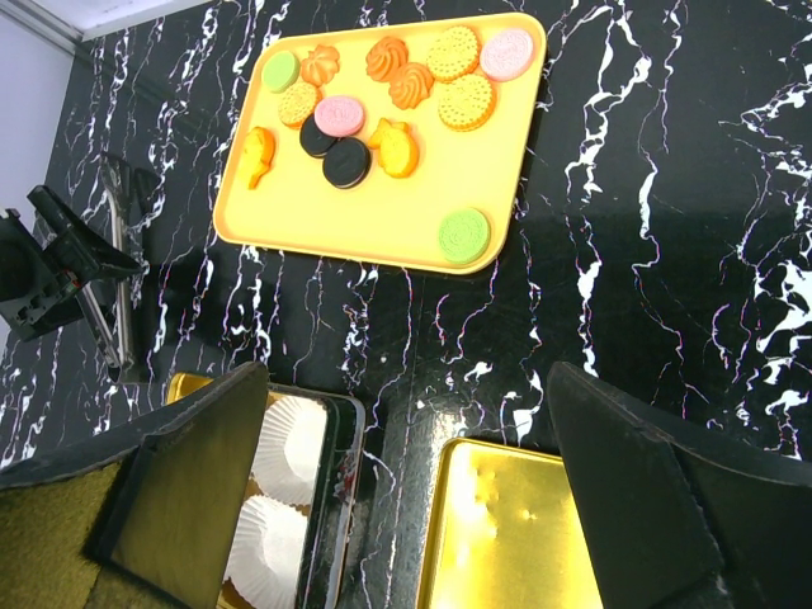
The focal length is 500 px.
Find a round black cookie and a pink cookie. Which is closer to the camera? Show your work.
Round black cookie: pixel (348, 161), depth ≈ 44.6 cm
Pink cookie: pixel (509, 53), depth ≈ 40.0 cm
Depths: 40.0 < 44.6
Answer: pink cookie
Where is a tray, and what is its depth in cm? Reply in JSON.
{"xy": [385, 221], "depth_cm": 43.0}
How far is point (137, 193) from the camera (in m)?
0.587
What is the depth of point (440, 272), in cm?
39.1
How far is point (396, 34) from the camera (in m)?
0.461
